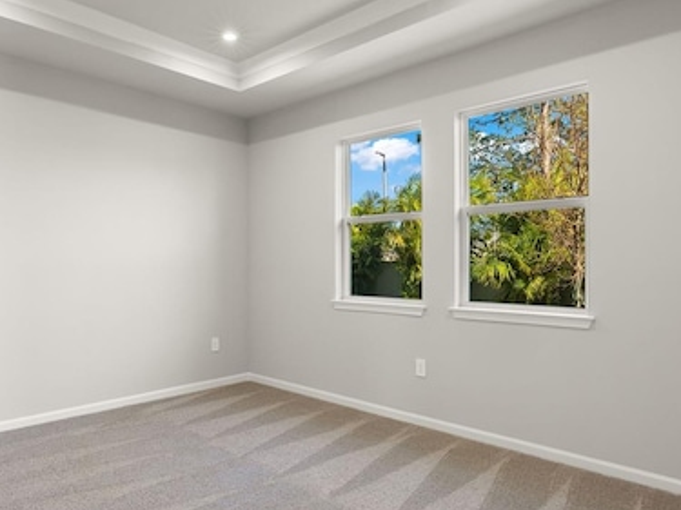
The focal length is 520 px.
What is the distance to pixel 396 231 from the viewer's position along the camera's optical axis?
413 centimetres

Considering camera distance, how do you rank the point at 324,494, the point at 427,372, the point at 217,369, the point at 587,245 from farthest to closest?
the point at 217,369 > the point at 427,372 > the point at 587,245 > the point at 324,494

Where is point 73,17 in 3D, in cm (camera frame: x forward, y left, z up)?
(309, 166, 147)

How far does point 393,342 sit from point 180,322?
6.00 feet

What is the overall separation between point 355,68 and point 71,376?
3.06m

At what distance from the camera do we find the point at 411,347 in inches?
151

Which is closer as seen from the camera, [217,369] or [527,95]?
[527,95]

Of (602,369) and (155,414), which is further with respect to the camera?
(155,414)

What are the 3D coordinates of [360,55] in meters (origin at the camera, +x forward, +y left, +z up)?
(3.57, -0.11, 1.33)

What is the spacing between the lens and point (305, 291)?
4.51 m

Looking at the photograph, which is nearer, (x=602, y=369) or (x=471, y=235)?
(x=602, y=369)

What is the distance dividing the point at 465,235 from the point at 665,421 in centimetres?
150

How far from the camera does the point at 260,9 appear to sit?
128 inches

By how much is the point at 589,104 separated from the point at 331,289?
2194 mm

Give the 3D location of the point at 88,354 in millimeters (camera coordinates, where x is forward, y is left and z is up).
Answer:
(3750, 1922, -759)

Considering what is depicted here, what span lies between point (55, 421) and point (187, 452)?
1189mm

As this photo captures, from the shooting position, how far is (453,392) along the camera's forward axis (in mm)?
3601

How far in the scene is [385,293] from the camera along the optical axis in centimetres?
418

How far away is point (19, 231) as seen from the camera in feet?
11.1

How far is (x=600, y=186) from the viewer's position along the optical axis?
308 centimetres

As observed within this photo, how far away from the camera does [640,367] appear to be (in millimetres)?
2926

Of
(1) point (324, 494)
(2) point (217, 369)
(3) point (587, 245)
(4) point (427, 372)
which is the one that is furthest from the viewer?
(2) point (217, 369)

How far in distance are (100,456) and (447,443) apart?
2.14 metres
